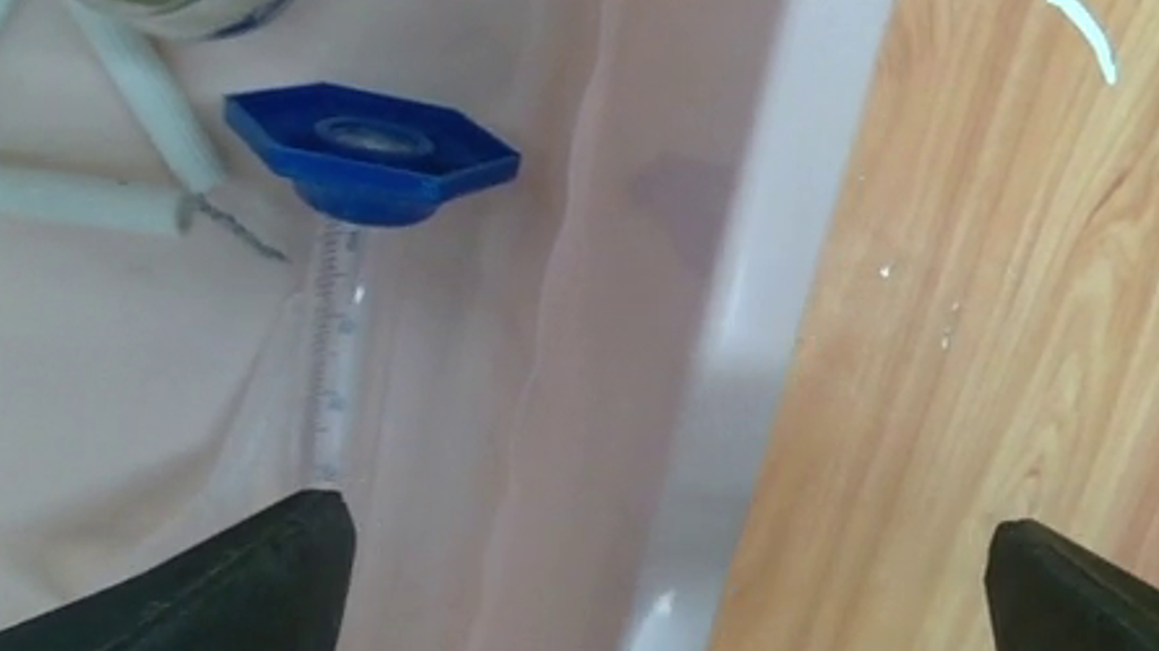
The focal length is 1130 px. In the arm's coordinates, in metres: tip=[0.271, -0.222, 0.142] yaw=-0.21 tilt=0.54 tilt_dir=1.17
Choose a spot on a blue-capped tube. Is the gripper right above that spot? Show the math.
Blue-capped tube: at (363, 154)
Spot straight below the gripper: (663, 529)
Error right in the picture ≈ -0.049 m
Error up in the picture ≈ 0.037 m
Picture right, in the arm's axes = (cos(yaw), sin(yaw)) = (cos(-0.21), sin(-0.21)) = (0.978, -0.208)
Picture up, in the arm's axes = (-sin(yaw), cos(yaw)) = (0.208, 0.978)
Move = error right * picture right + error up * picture up = -0.049 * (0.978, -0.208) + 0.037 * (0.208, 0.978) = (-0.040, 0.046) m
Target = tip + move = (0.271, -0.222) + (-0.040, 0.046) = (0.231, -0.176) m
Distance to move = sqrt((-0.040)^2 + 0.046^2) = 0.061 m
Lined up (within 0.02 m)? 0.061 >= 0.02, so no
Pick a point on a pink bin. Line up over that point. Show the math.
Pink bin: at (769, 144)
Spot straight below the gripper: (663, 529)
Error right in the picture ≈ 0.009 m
Error up in the picture ≈ 0.052 m
Picture right, in the arm's axes = (cos(yaw), sin(yaw)) = (cos(-0.21), sin(-0.21)) = (0.978, -0.208)
Picture up, in the arm's axes = (-sin(yaw), cos(yaw)) = (0.208, 0.978)
Move = error right * picture right + error up * picture up = 0.009 * (0.978, -0.208) + 0.052 * (0.208, 0.978) = (0.020, 0.049) m
Target = tip + move = (0.271, -0.222) + (0.020, 0.049) = (0.291, -0.173) m
Distance to move = sqrt(0.020^2 + 0.049^2) = 0.053 m
Lined up already (within 0.02 m)? 0.053 >= 0.02, so no
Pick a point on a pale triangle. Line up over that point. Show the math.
Pale triangle: at (42, 118)
Spot straight below the gripper: (663, 529)
Error right in the picture ≈ -0.121 m
Error up in the picture ≈ 0.041 m
Picture right, in the arm's axes = (cos(yaw), sin(yaw)) = (cos(-0.21), sin(-0.21)) = (0.978, -0.208)
Picture up, in the arm's axes = (-sin(yaw), cos(yaw)) = (0.208, 0.978)
Move = error right * picture right + error up * picture up = -0.121 * (0.978, -0.208) + 0.041 * (0.208, 0.978) = (-0.110, 0.065) m
Target = tip + move = (0.271, -0.222) + (-0.110, 0.065) = (0.161, -0.157) m
Distance to move = sqrt((-0.110)^2 + 0.065^2) = 0.128 m
Lined up already (within 0.02 m)? 0.128 >= 0.02, so no
